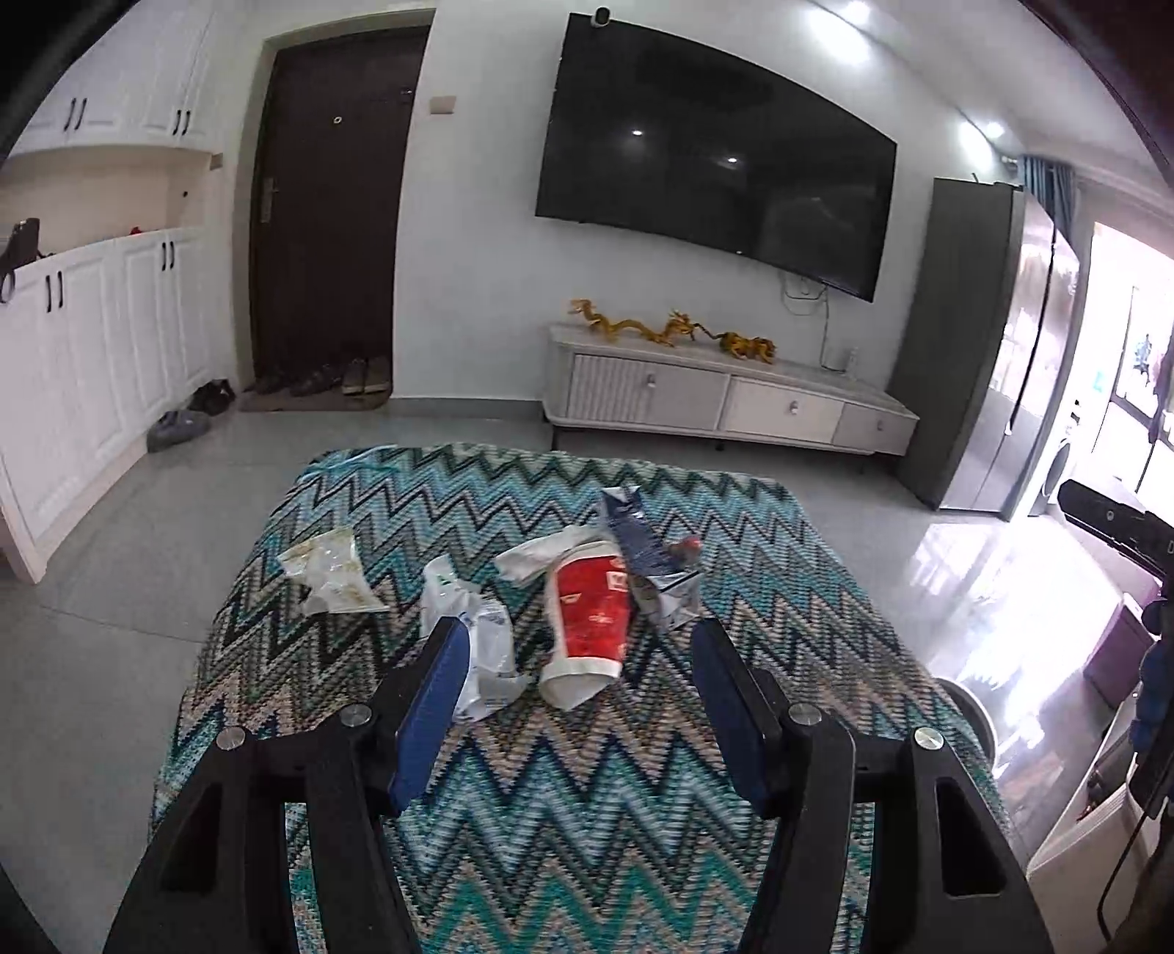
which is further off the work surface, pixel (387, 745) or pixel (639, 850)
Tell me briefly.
Of pixel (387, 745) and pixel (639, 850), pixel (387, 745) is higher.
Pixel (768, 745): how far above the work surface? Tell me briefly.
Pixel (768, 745) is 0.183 meters above the work surface.
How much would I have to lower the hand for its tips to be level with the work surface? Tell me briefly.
The fingertips are 0.150 meters off the work surface.
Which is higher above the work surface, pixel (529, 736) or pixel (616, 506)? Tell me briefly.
Of pixel (529, 736) and pixel (616, 506), pixel (616, 506) is higher.
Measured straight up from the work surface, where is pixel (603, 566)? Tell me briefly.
Relative to the work surface, the height of pixel (603, 566) is 0.034 meters.
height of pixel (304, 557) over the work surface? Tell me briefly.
Measured up from the work surface, pixel (304, 557) is at 0.026 meters.
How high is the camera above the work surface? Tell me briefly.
The lens's height over the work surface is 0.251 meters.
